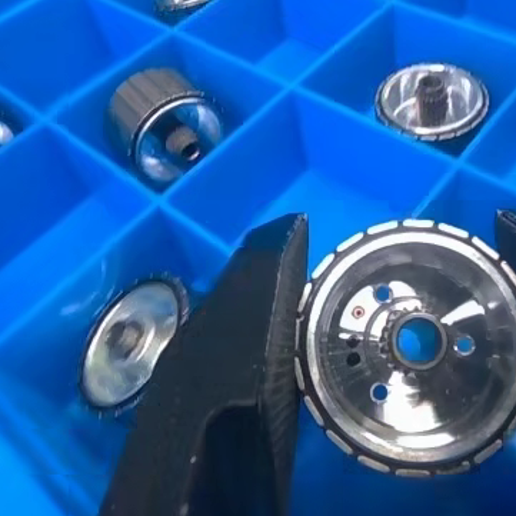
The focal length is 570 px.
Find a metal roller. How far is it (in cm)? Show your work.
Pixel: (418, 356)
Endpoints: (417, 220), (417, 476)
Size in pixels = 476 - 220 = 256 px
Physical size ~ 3.9 cm
Distance = focal length * physical size / size in pixels = 570 * 3.9 / 256 = 8.7 cm
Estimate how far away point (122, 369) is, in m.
0.13
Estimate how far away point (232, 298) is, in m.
0.08
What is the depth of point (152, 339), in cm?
13.3
